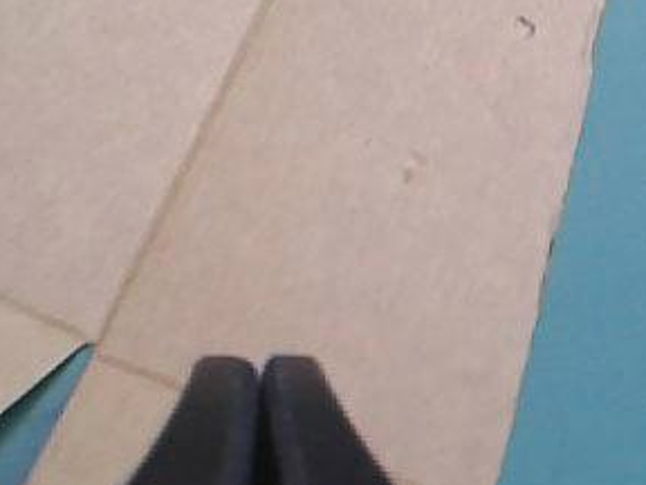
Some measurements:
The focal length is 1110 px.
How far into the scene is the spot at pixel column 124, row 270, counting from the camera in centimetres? around 27.3 centimeters
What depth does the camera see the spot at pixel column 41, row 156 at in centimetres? around 28.3 centimeters
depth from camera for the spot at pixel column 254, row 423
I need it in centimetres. around 10.3 centimeters
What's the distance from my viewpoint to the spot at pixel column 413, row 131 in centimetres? around 31.4 centimeters
